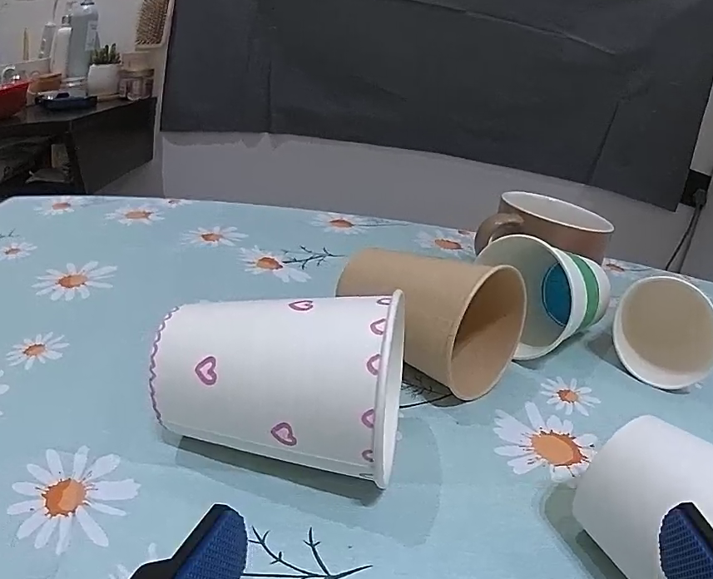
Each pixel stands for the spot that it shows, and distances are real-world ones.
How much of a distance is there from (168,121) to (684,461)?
1065mm

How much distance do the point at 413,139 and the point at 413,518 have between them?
90.4 centimetres

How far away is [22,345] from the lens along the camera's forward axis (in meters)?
0.245

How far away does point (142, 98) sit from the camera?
907 millimetres

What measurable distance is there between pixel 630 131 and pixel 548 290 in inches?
35.31

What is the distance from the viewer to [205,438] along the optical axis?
0.184 metres

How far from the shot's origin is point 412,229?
1.685 ft

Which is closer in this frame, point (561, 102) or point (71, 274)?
point (71, 274)

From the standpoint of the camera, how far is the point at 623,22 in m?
0.871

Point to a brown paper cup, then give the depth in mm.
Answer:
(443, 321), 225 mm

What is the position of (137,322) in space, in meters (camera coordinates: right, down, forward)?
(-0.130, 0.015, 0.284)

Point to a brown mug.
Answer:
(544, 218)

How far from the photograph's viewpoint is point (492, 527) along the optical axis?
0.572ft

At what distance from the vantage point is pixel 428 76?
0.939 meters

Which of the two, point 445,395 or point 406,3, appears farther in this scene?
point 406,3

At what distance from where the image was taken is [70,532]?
5.79 inches

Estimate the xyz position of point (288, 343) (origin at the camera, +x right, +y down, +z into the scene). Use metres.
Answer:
(-0.023, 0.018, 0.169)

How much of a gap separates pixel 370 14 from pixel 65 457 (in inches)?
36.94
